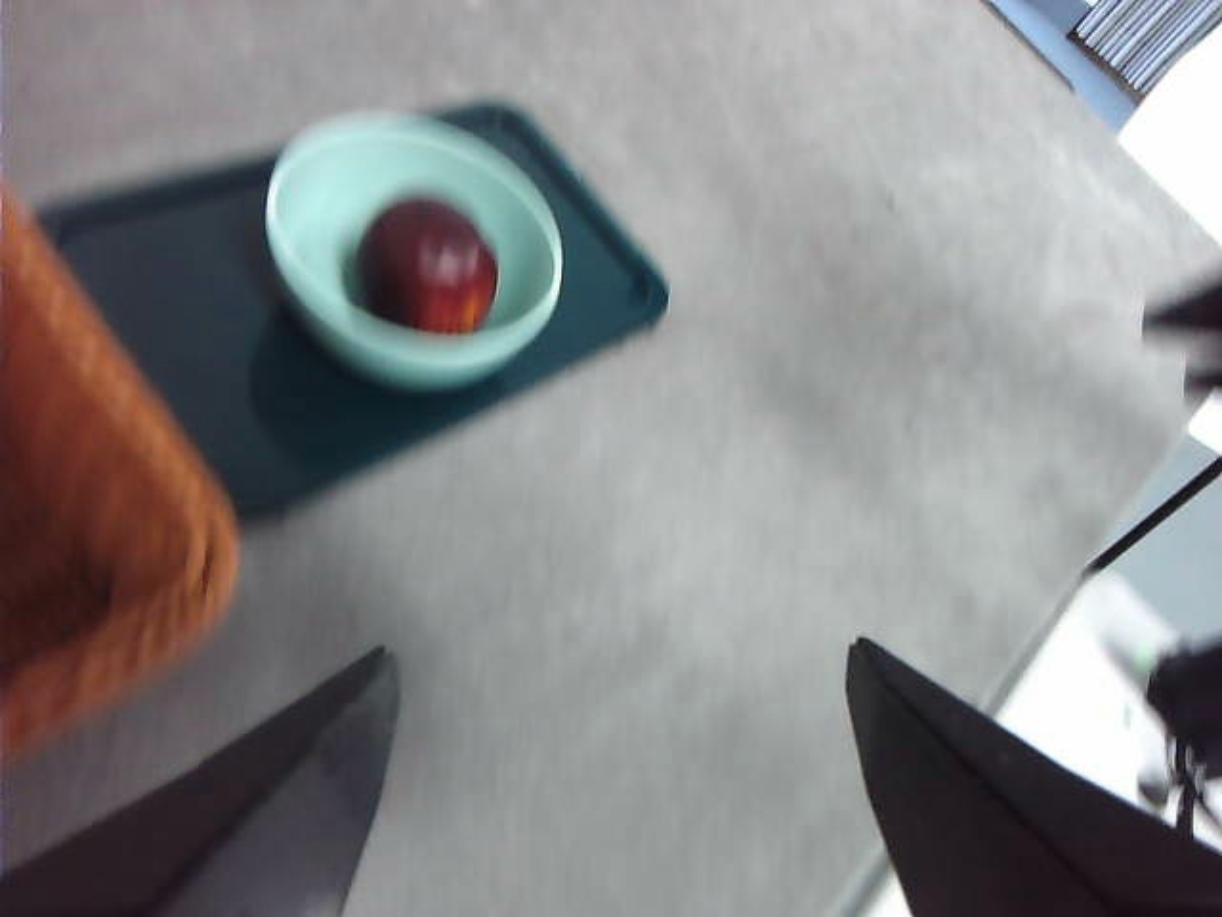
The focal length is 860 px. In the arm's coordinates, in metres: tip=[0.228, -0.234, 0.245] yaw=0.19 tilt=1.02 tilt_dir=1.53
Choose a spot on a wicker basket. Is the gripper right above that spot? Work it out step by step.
Wicker basket: pixel (117, 520)
Where the gripper would land: (406, 911)
Gap right in the image ≈ -0.114 m
Gap up in the image ≈ 0.103 m
Image right, in the arm's axes = (cos(yaw), sin(yaw)) = (cos(0.19), sin(0.19)) = (0.982, 0.189)
Image up, in the arm's axes = (-sin(yaw), cos(yaw)) = (-0.189, 0.982)
Move = gap right × image right + gap up × image up = -0.114 × (0.982, 0.189) + 0.103 × (-0.189, 0.982) = (-0.131, 0.080) m
Target = tip + move = (0.228, -0.234) + (-0.131, 0.080) = (0.097, -0.154) m
Distance to move = √((-0.131)² + 0.080²) = 0.153 m
Lined up (within 0.02 m)? 0.153 ≥ 0.02, so no
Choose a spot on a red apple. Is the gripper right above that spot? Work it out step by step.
Red apple: pixel (426, 262)
Where the gripper would land: (406, 911)
Gap right in the image ≈ -0.035 m, ignoring height (the point only appears right of the landing spot because of the viewpoint)
Gap up in the image ≈ 0.226 m
Image right, in the arm's axes = (cos(yaw), sin(yaw)) = (cos(0.19), sin(0.19)) = (0.982, 0.189)
Image up, in the arm's axes = (-sin(yaw), cos(yaw)) = (-0.189, 0.982)
Move = gap right × image right + gap up × image up = -0.035 × (0.982, 0.189) + 0.226 × (-0.189, 0.982) = (-0.077, 0.215) m
Target = tip + move = (0.228, -0.234) + (-0.077, 0.215) = (0.151, -0.019) m
Distance to move = √((-0.077)² + 0.215²) = 0.228 m
Lined up (within 0.02 m)? 0.228 ≥ 0.02, so no
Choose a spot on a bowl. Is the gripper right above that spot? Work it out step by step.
Bowl: pixel (354, 163)
Where the gripper would land: (406, 911)
Gap right in the image ≈ -0.073 m
Gap up in the image ≈ 0.290 m
Image right, in the arm's axes = (cos(yaw), sin(yaw)) = (cos(0.19), sin(0.19)) = (0.982, 0.189)
Image up, in the arm's axes = (-sin(yaw), cos(yaw)) = (-0.189, 0.982)
Move = gap right × image right + gap up × image up = -0.073 × (0.982, 0.189) + 0.290 × (-0.189, 0.982) = (-0.126, 0.271) m
Target = tip + move = (0.228, -0.234) + (-0.126, 0.271) = (0.102, 0.037) m
Distance to move = √((-0.126)² + 0.271²) = 0.299 m
Lined up (within 0.02 m)? 0.299 ≥ 0.02, so no
